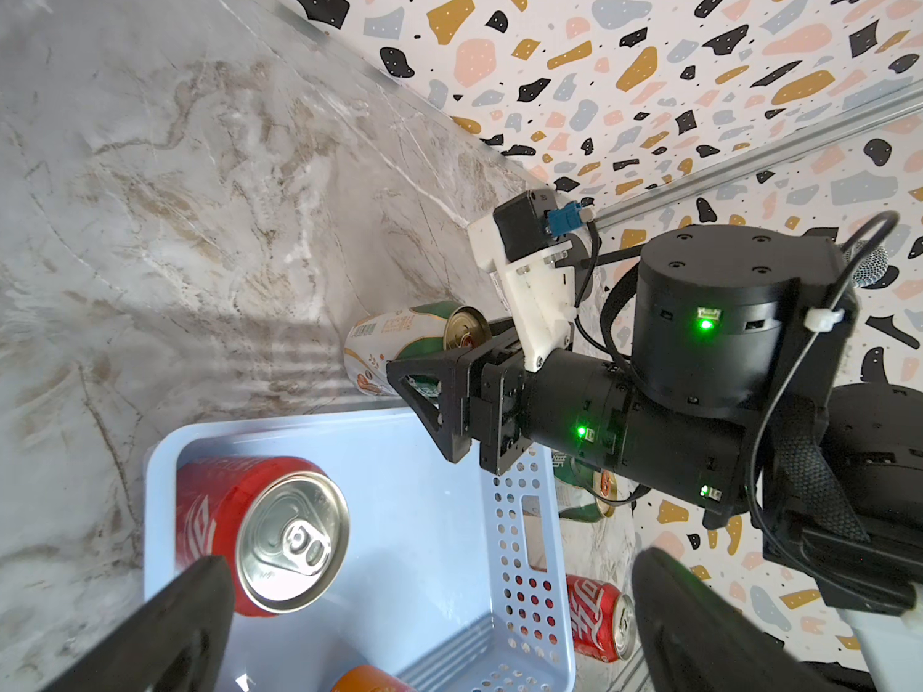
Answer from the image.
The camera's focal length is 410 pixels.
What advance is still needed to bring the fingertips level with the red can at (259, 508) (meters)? 0.064 m
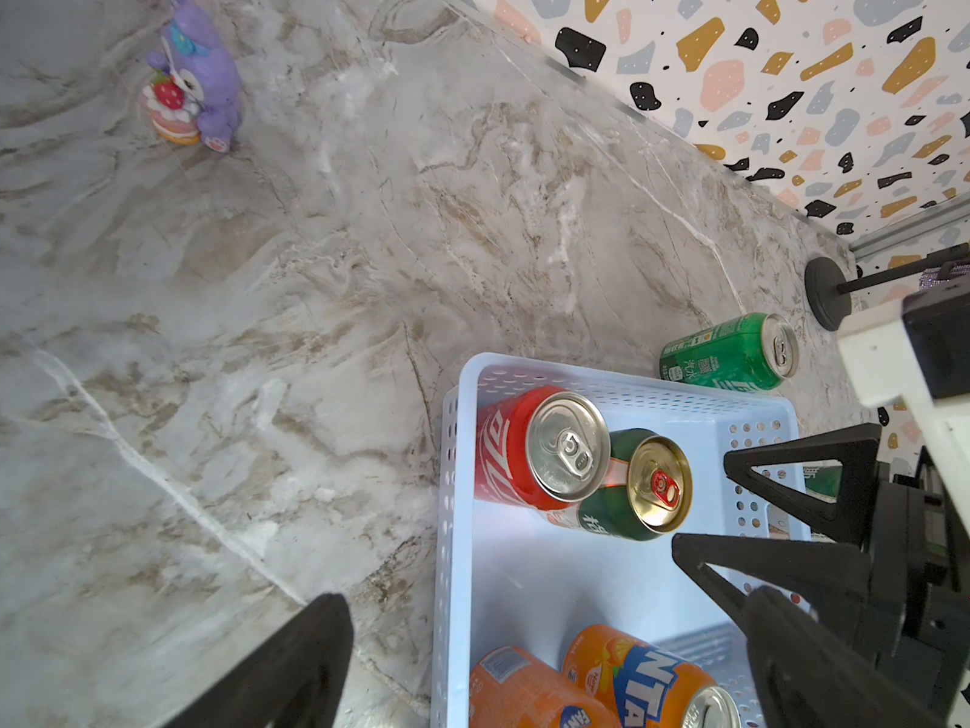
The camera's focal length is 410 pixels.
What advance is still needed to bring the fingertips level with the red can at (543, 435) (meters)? 0.114 m
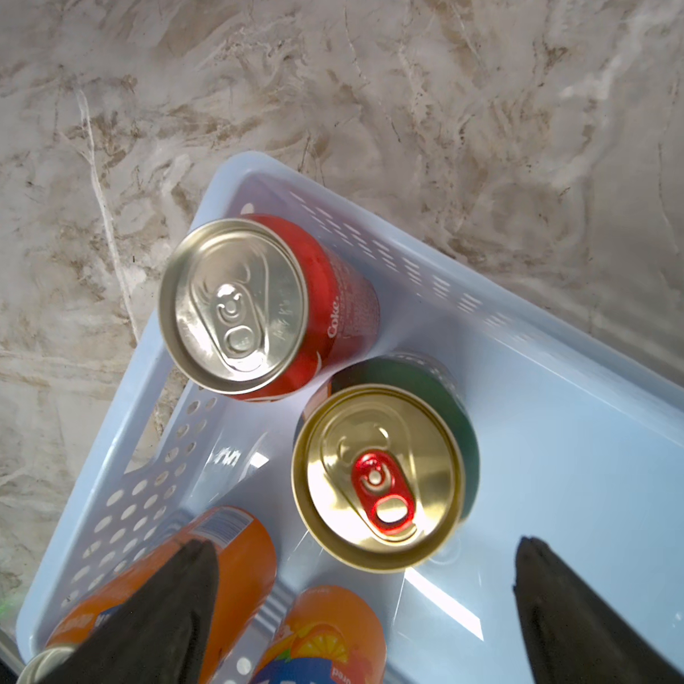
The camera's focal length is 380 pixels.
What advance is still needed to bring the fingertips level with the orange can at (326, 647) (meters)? 0.040 m
